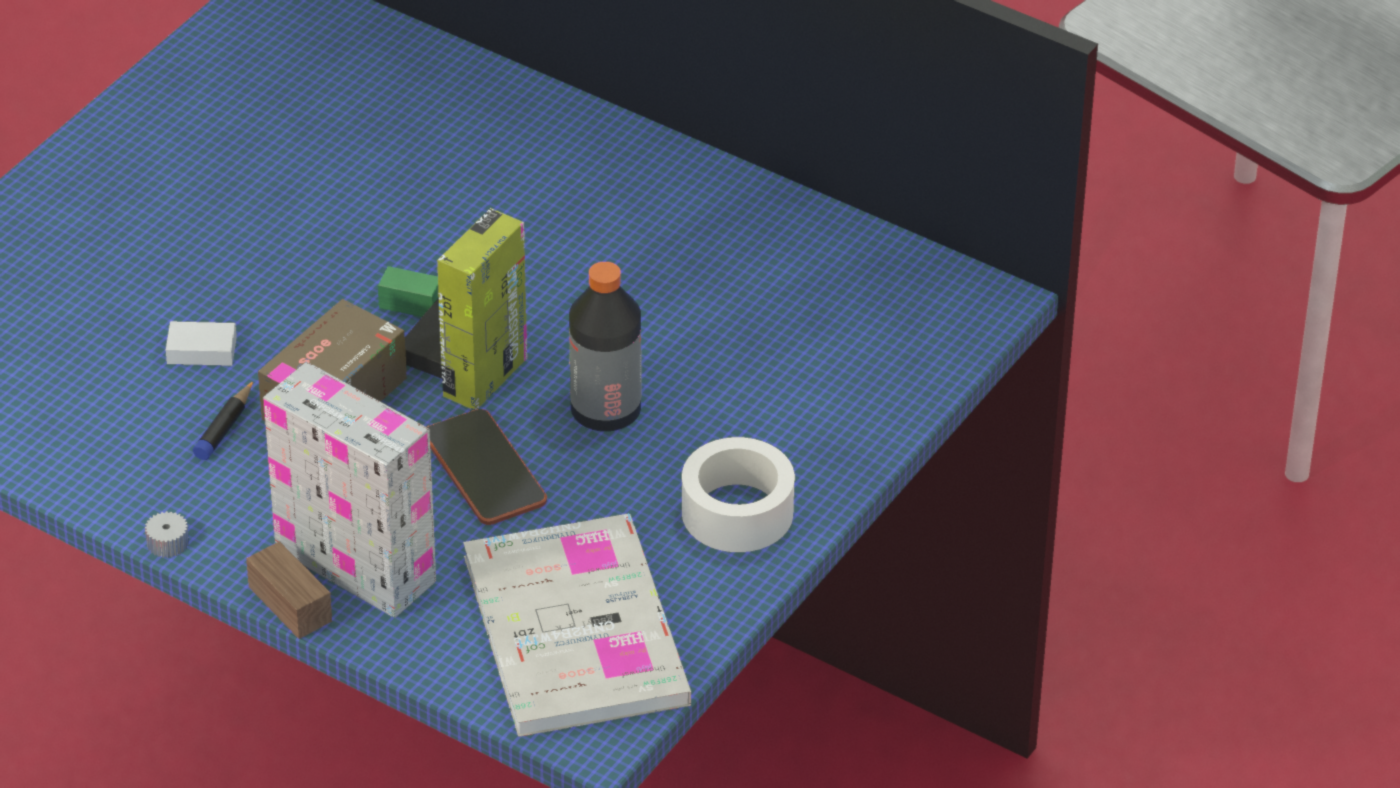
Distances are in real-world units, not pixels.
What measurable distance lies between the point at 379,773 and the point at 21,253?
0.772 meters

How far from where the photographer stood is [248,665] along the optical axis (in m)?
5.125

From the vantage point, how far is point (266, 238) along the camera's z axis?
4614mm

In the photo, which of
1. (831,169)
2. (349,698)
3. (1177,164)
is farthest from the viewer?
(1177,164)

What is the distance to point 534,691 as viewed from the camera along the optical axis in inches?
162.88

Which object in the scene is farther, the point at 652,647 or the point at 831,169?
the point at 831,169

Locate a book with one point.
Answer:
(576,625)

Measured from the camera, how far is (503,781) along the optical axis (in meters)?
5.001

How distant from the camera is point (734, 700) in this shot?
5.092 m

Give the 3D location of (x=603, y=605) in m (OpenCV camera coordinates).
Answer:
(-0.090, 0.196, 4.217)

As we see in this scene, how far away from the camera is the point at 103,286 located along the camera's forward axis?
14.960 ft

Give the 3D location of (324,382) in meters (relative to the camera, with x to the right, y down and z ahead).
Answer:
(-0.344, -0.011, 4.170)

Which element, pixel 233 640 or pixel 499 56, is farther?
pixel 233 640

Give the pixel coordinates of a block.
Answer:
(407,291)

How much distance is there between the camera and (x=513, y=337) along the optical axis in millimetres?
4442

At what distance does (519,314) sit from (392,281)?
160mm

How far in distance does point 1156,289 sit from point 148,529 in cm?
172.2

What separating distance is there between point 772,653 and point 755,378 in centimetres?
74.3

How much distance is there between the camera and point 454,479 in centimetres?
435.4
